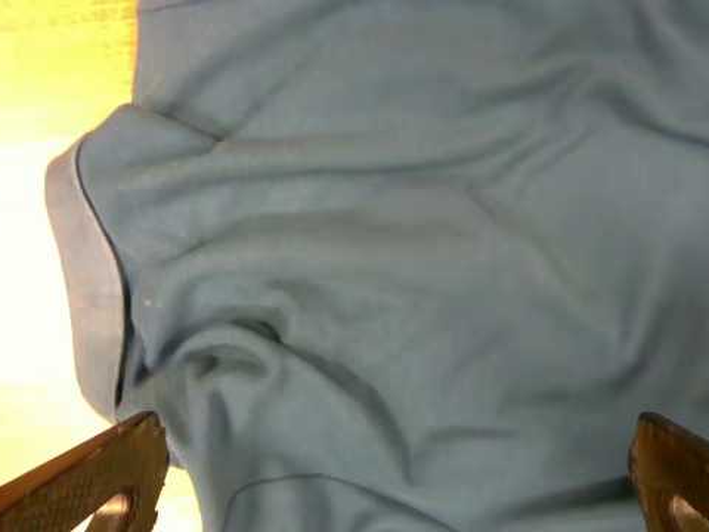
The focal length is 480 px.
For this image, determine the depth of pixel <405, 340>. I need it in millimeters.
around 307 mm
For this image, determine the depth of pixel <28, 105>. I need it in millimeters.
around 308 mm
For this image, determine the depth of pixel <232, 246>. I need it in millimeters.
around 307 mm
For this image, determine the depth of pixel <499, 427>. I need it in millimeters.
around 306 mm
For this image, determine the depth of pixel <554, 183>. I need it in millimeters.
around 310 mm
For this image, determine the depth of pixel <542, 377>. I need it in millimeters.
around 307 mm
